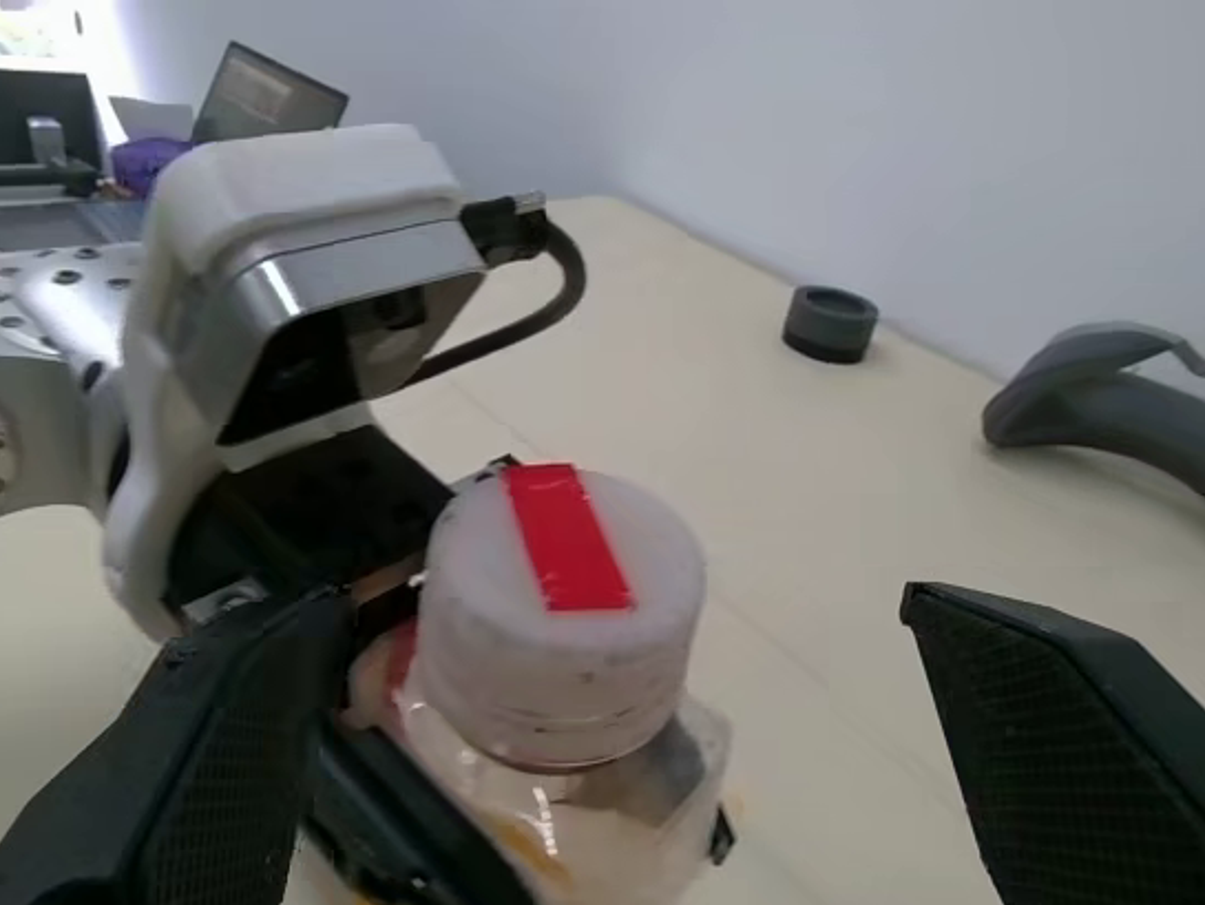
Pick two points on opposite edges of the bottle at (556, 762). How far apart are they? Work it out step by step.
Real size: about 4.6 cm
Edge pixels: (420, 765), (723, 760)
Apparent size = sqrt((723 - 420)^2 + (765 - 760)^2) = 303 px
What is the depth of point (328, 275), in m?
0.120
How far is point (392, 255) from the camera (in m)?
0.127
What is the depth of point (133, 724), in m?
0.068
